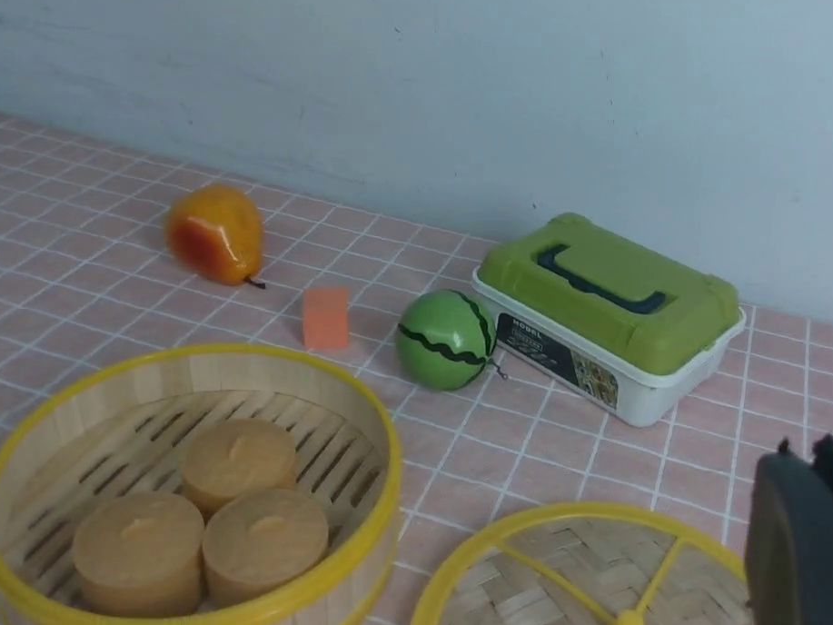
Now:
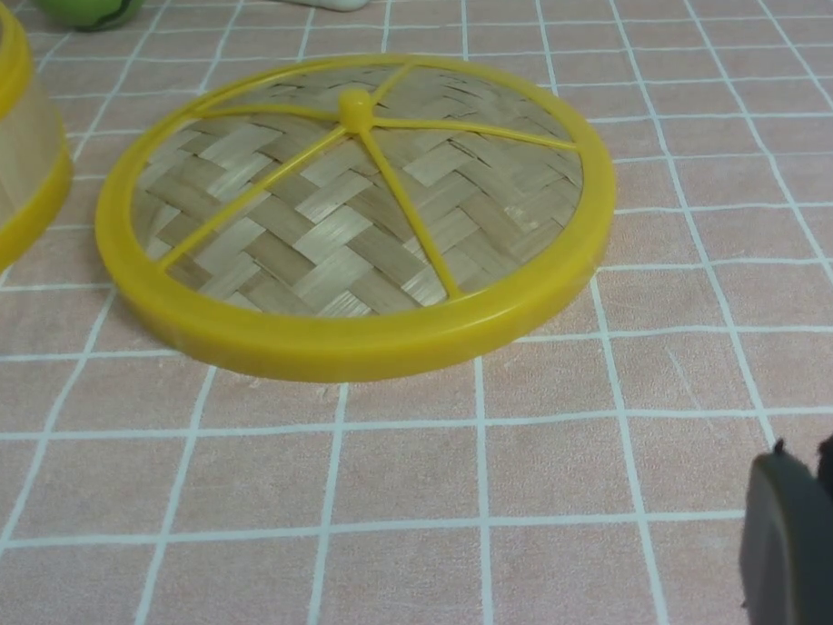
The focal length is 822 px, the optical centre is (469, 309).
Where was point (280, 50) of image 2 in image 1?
[572, 458]
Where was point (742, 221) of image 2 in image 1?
out of view
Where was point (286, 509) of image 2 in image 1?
out of view
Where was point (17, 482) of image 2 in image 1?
out of view
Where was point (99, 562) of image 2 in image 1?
out of view
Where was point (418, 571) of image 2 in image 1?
out of view
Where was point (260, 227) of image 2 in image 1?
out of view
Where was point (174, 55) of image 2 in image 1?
[489, 437]
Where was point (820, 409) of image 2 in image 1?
out of view
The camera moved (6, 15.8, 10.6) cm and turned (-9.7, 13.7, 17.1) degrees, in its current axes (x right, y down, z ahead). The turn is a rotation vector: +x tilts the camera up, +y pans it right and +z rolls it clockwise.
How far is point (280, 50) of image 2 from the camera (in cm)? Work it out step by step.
In image 1: (572, 458)
Lens distortion: small
With the camera's turn undone = (572, 458) rotated by (9.7, -13.7, -17.1) degrees = (395, 311)
Disparity in y = 311 − 50 = 261 px
Pixels from centre = 311 − 309 = 2 px
Depth = (focal length × move down − pixels from centre × move ahead) / disparity = (822 × 15.8 − 2 × 10.6) / 261 = (12987.6 − 21.2) / 261 = 12966.4 / 261 = 49.7 cm
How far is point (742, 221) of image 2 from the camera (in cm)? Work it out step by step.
In image 1: out of view, so can't triangulate
Depth by eye ≈ 36.8 cm
